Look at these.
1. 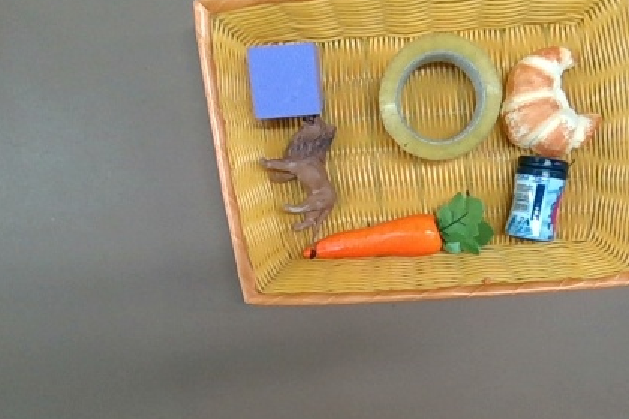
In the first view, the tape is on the right.
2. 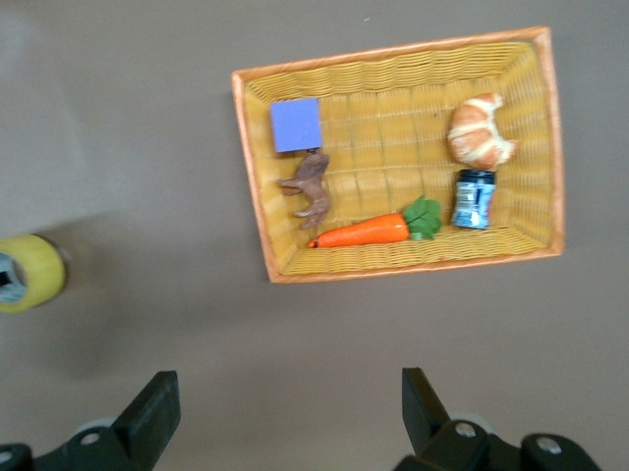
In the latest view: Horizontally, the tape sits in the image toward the left.
